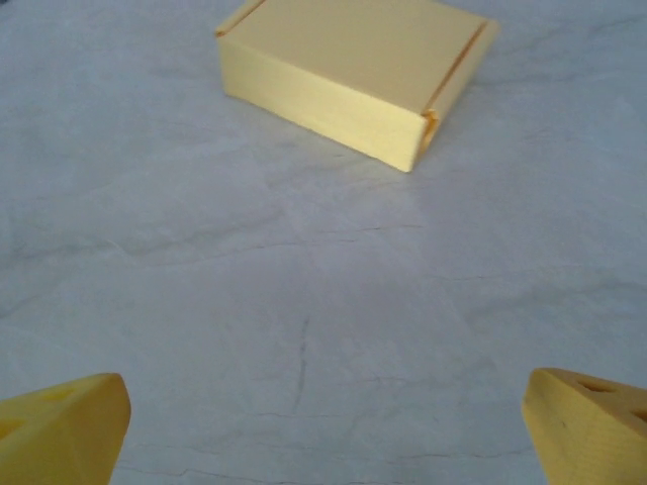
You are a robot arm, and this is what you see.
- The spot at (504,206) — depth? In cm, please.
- 23.6 cm
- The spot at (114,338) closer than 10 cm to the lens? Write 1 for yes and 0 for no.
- 0
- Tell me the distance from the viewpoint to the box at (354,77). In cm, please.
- 23.4 cm
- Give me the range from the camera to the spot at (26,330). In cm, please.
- 20.3 cm
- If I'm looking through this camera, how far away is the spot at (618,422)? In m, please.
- 0.065 m
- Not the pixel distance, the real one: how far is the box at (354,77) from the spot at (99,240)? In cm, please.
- 17.7 cm
